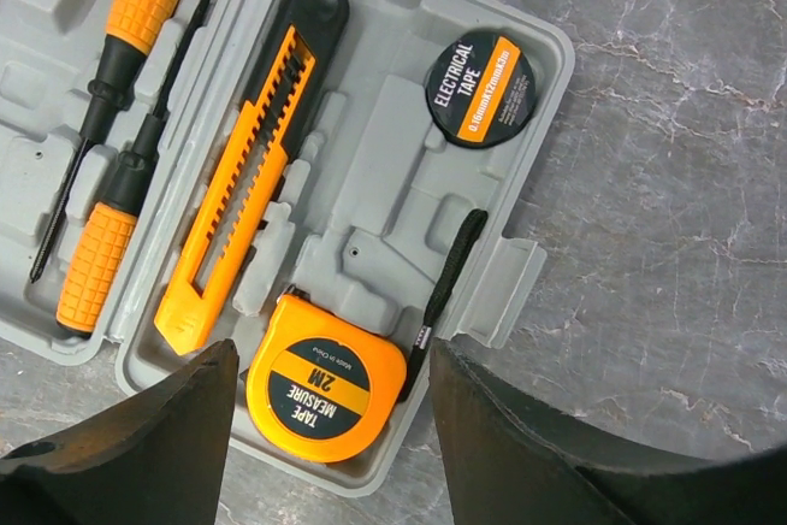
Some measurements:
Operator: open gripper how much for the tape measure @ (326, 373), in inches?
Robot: 2.3in
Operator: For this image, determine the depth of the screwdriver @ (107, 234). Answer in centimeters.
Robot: 21.0cm
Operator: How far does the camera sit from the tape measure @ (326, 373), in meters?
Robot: 0.205m
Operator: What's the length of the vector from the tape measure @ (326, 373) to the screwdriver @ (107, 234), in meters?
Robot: 0.105m
